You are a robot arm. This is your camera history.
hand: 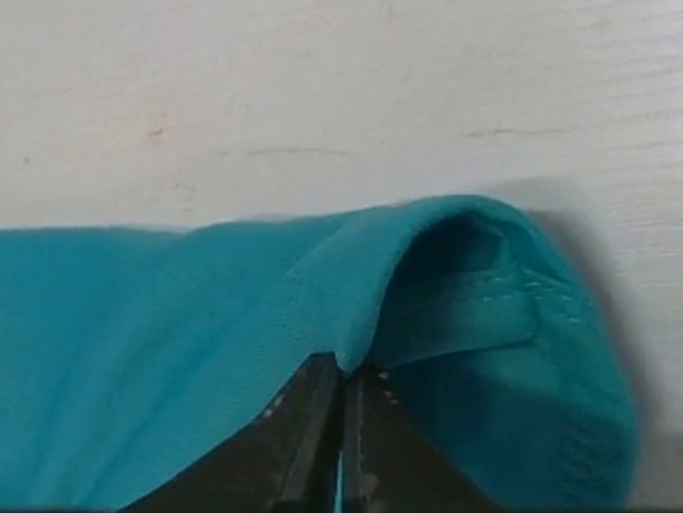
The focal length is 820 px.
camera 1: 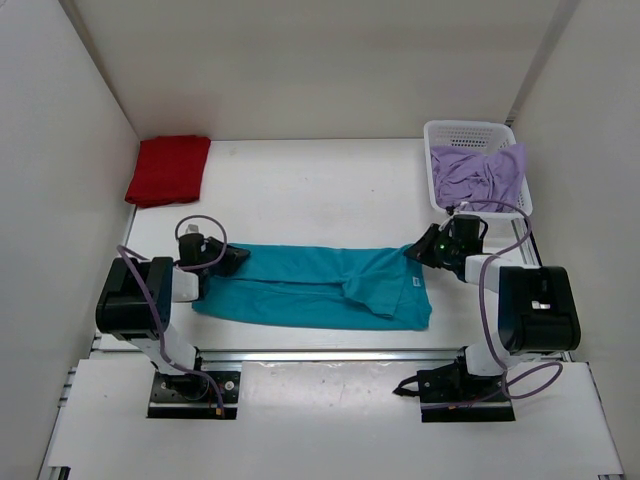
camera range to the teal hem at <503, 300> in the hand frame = 14.7 cm
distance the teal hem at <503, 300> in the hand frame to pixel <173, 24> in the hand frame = 11.1 cm
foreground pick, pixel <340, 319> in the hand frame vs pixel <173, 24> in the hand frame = pixel <340, 319> in the hand frame
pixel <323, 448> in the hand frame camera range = 10.9 cm
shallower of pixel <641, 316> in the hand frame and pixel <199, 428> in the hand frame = pixel <641, 316> in the hand frame
